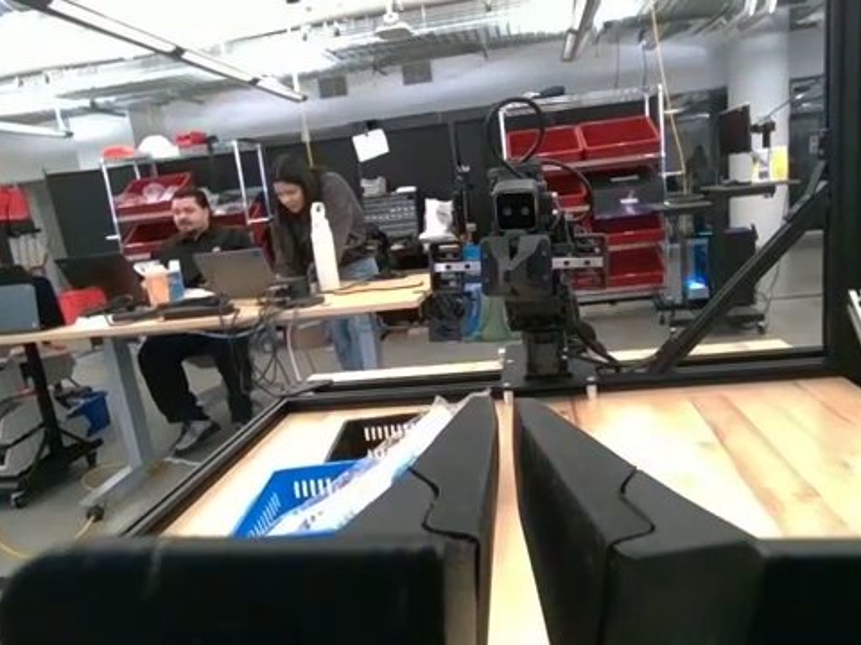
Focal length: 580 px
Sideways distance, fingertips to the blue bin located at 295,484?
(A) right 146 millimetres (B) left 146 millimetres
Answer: (B) left 146 millimetres
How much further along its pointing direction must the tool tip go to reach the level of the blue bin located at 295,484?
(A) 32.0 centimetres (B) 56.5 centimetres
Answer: (A) 32.0 centimetres
